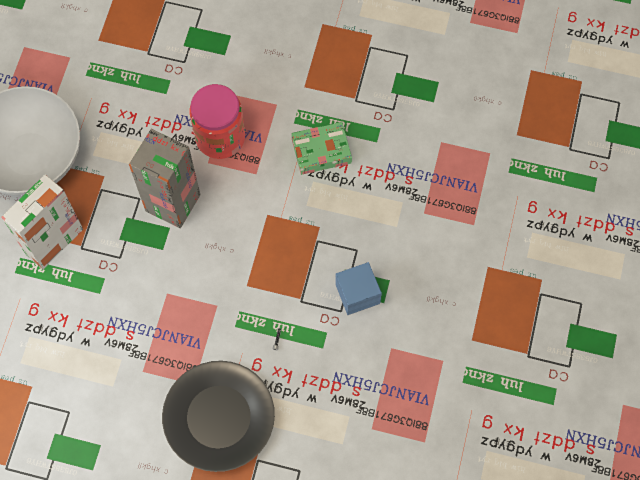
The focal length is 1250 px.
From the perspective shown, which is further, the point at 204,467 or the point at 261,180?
the point at 261,180

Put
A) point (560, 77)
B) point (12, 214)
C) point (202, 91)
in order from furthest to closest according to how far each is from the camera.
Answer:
point (560, 77) → point (202, 91) → point (12, 214)

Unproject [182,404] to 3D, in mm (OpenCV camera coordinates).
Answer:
(-218, 261, 1973)

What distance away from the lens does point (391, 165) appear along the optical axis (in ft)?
6.980

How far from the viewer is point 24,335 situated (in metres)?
2.023

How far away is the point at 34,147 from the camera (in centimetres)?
213.7

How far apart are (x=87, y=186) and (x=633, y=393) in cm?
96.5

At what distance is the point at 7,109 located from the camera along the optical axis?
213.4cm

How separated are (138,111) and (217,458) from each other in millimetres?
626

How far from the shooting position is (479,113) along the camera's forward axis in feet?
7.093

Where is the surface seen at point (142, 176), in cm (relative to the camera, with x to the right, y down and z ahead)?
(-27.6, -9.9, 193.6)

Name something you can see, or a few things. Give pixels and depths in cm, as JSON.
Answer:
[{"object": "jar", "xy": [217, 121], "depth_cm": 202.1}, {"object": "cube", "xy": [358, 288], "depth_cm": 199.0}]

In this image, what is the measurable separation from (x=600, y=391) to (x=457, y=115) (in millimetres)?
532

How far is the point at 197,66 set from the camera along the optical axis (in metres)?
2.195

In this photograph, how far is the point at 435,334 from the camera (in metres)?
2.022

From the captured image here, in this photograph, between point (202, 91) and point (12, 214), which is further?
point (202, 91)

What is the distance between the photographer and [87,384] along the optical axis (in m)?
1.994

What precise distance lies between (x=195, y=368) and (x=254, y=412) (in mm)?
118
